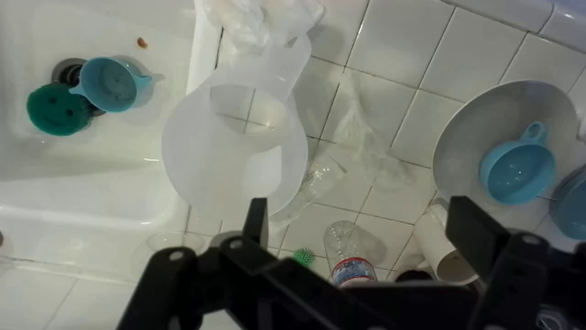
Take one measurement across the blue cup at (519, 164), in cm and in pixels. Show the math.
Actual size: about 10.4 cm
Edges: (505, 142), (538, 195)
Apparent size = sqrt((538 - 505)^2 + (195 - 142)^2) = 62 px
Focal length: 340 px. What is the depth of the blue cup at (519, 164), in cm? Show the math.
Depth = focal length * actual size / apparent size = 340 * 10.4 / 62 = 57.0 cm
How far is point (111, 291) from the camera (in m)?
0.603
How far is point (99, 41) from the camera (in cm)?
61.4
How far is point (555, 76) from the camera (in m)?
0.507
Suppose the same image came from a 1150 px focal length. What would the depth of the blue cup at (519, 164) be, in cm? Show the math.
Depth = focal length * actual size / apparent size = 1150 * 10.4 / 62 = 192.9 cm
